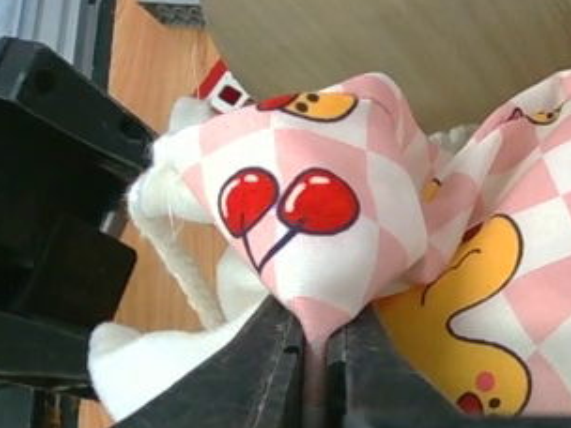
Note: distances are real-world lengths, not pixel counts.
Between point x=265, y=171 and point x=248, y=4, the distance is thirteen centimetres.
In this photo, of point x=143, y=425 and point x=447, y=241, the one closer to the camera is point x=143, y=425.
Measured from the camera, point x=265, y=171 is thirteen centimetres away.
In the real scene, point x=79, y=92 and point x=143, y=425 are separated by twenty centimetres, point to point.
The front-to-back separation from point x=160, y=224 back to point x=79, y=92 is ten centimetres.
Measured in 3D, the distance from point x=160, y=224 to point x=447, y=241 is six centimetres.
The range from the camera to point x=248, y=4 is twenty-five centimetres.
